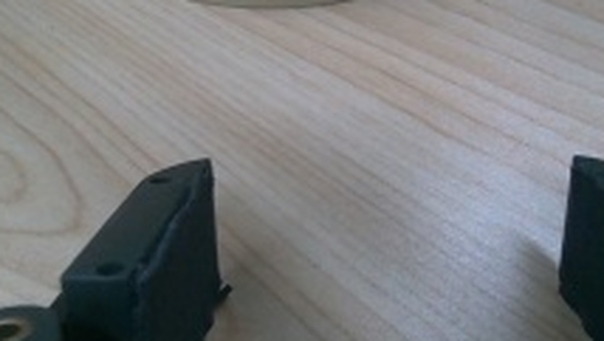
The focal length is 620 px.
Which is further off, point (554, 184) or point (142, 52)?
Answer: Point (142, 52) is further.
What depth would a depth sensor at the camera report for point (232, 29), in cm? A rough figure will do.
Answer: Looks like 14 cm.
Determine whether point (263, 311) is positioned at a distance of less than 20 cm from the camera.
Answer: Yep.
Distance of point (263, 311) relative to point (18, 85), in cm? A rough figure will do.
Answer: Close to 7 cm.
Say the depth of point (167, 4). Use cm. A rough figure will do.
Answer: Close to 14 cm.
